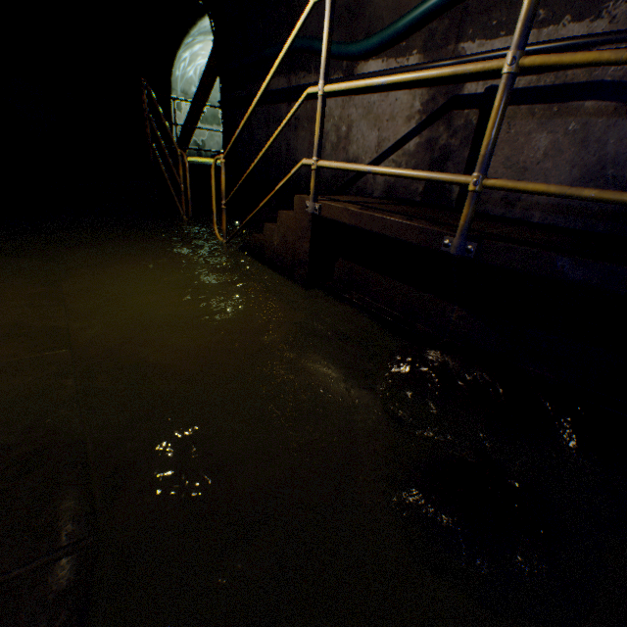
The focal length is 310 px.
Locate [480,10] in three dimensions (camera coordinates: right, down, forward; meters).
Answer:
(1.33, -2.42, 2.50)

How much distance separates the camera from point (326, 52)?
205cm

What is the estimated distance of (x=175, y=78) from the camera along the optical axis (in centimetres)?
1206

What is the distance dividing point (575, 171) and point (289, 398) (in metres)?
2.59

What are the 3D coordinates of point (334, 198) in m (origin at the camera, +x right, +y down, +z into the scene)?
(0.18, -1.00, 2.71)

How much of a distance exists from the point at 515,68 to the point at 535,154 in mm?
1459

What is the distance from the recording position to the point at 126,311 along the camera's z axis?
261 centimetres

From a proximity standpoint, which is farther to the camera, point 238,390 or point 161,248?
point 161,248

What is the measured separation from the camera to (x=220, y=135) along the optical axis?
15.3 meters

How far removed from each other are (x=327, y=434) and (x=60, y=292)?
243 cm

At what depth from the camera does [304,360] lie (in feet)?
7.25

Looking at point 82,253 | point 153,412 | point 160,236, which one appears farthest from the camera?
point 160,236

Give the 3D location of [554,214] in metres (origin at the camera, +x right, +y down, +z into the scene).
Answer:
(1.87, -0.77, 2.42)

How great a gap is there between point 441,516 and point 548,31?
10.4 ft

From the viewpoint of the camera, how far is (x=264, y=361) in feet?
7.04

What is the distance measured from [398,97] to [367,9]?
99 centimetres

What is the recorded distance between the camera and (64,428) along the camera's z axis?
1353 mm

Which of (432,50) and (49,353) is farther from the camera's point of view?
(432,50)

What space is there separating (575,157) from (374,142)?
1.96m

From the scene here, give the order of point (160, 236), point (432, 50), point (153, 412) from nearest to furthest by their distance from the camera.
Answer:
1. point (153, 412)
2. point (432, 50)
3. point (160, 236)

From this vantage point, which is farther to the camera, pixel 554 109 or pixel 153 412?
pixel 554 109

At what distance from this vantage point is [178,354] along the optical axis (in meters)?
2.13

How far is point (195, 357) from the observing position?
2119 mm
